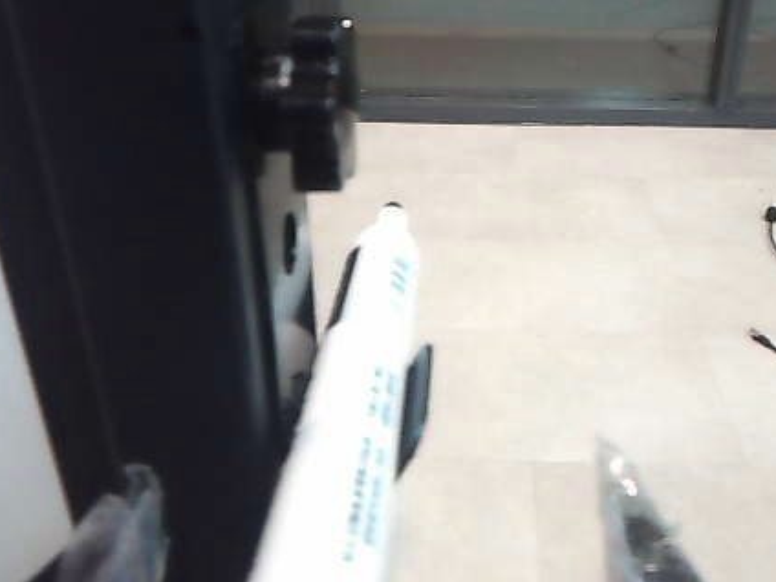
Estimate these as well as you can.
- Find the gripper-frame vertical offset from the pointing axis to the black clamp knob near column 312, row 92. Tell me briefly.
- Move the gripper 4.0 centimeters up.
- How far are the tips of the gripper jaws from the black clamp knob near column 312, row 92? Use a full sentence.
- The Euclidean distance from the gripper fingertips to the black clamp knob near column 312, row 92 is 4.7 centimeters.
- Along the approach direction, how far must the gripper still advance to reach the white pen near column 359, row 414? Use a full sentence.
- Only counting the approach direction, the white pen near column 359, row 414 is forward of the fingertip plane by 1.7 centimeters.
